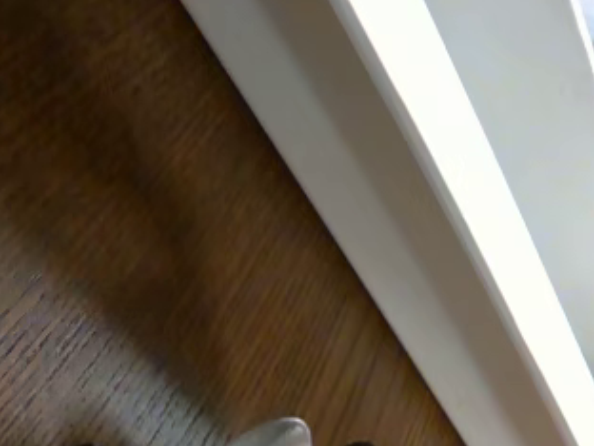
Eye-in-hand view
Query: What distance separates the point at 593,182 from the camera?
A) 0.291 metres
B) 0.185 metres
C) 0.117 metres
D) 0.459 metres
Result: B
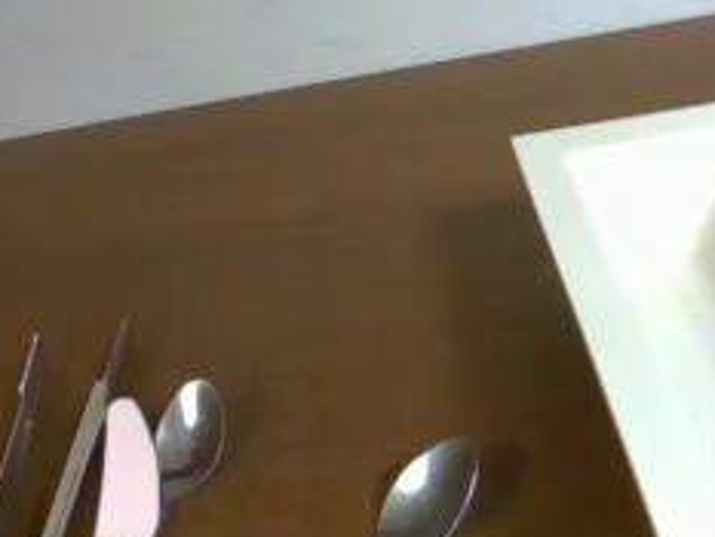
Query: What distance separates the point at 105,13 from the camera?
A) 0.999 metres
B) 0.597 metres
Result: B
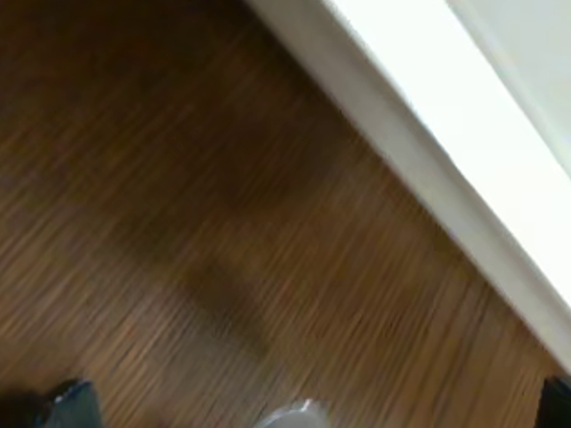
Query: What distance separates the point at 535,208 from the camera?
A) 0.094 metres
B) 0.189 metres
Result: A
